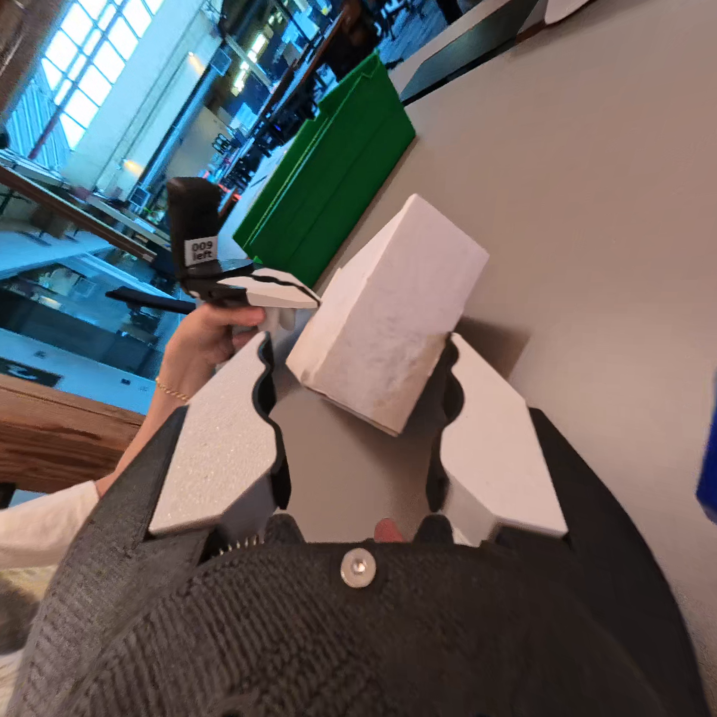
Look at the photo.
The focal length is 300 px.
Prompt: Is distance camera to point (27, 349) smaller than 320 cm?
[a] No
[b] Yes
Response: [a]

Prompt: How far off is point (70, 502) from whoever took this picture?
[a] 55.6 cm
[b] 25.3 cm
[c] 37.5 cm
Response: [c]

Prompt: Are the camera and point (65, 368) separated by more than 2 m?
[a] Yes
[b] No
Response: [a]

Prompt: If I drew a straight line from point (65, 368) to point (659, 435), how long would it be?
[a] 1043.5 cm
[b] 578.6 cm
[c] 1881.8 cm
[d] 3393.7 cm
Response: [b]

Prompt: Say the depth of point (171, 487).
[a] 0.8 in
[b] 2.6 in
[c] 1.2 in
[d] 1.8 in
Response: [b]

